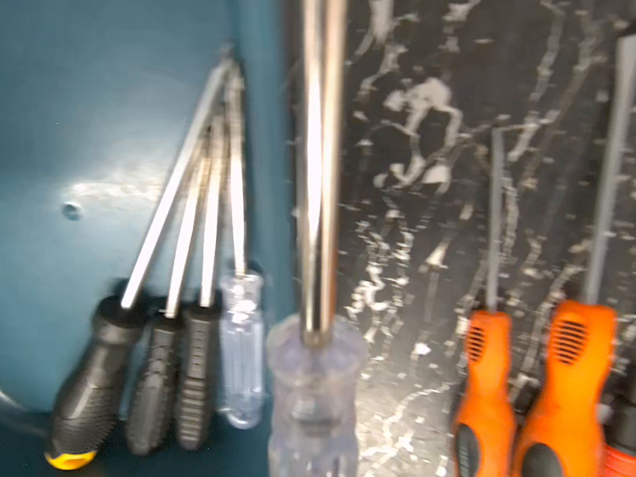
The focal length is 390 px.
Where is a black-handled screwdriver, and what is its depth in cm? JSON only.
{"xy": [152, 394], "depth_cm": 17.2}
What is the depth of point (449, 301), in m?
0.177
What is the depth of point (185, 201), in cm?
15.6
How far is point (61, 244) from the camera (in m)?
0.161
